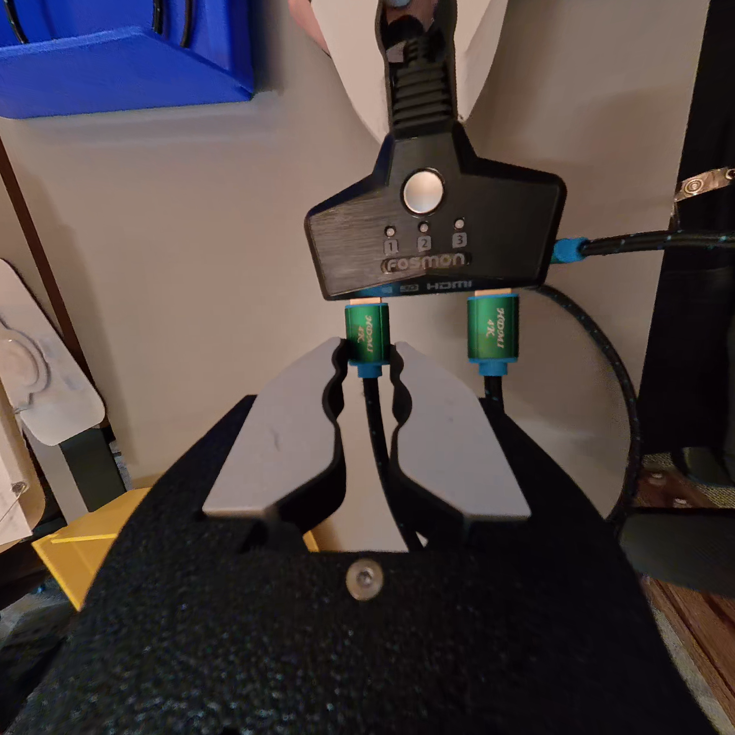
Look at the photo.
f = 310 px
How long would a straight line from the green HDMI plug seen at (365, 324) to the blue bin seen at (119, 59) be, in millimetres? Return JSON.
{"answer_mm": 223}
How long would a straight line from the spot at (89, 241) to the spot at (392, 366) be, in millimetres? Return JSON.
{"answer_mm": 392}
How long would a straight line from the spot at (683, 284) to the black HDMI switch seen at (433, 222) be, in millimetres? Return JSON.
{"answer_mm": 242}
How long would a straight line from the spot at (151, 151) to the spot at (191, 503) be, in millimetres? Return JSON.
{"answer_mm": 350}
How long would a straight line from the spot at (208, 271) to the spot at (290, 643) be, in millimetres? Return JSON.
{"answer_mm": 327}
I'd like the distance from the camera to the spot at (392, 366). In millimetres, please. Return JSON.
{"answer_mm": 117}
